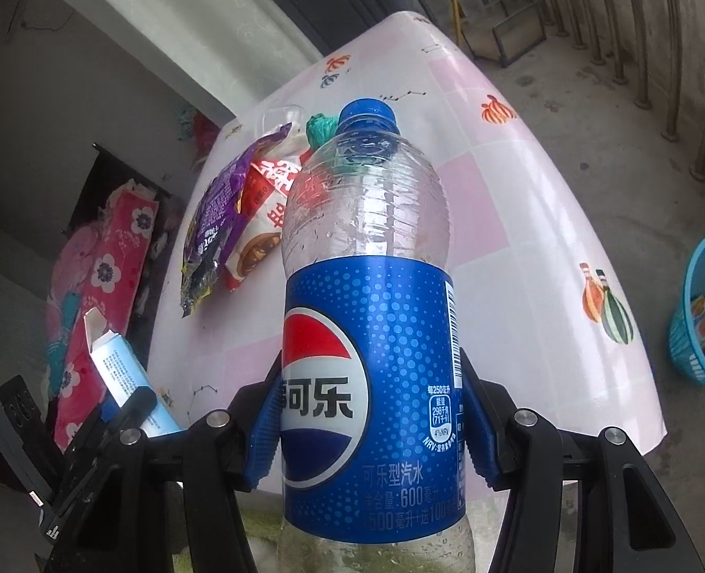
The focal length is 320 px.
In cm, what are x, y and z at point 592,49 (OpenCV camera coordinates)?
(83.5, -84.7, 64.1)

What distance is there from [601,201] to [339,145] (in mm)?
740

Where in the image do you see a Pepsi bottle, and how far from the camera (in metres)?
[366,353], 0.085 metres

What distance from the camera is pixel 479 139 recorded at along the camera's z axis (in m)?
0.236

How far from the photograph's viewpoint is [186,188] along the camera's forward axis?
2128 mm

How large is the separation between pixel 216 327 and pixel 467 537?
13.61 inches

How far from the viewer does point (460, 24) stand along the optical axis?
958 millimetres

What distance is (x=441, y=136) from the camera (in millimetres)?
263

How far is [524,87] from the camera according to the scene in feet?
2.654

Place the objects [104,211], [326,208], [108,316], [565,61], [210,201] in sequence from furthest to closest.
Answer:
[104,211]
[108,316]
[565,61]
[210,201]
[326,208]

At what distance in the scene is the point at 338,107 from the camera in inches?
16.25

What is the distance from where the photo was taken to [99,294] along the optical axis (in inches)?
62.74

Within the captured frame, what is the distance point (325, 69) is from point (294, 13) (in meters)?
0.487

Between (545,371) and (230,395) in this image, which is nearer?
(545,371)

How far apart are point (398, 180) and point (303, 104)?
0.496 meters

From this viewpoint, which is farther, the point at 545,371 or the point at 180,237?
the point at 180,237

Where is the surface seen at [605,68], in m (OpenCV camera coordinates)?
(0.855, -0.754, 0.632)

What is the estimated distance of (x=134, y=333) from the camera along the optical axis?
1859mm
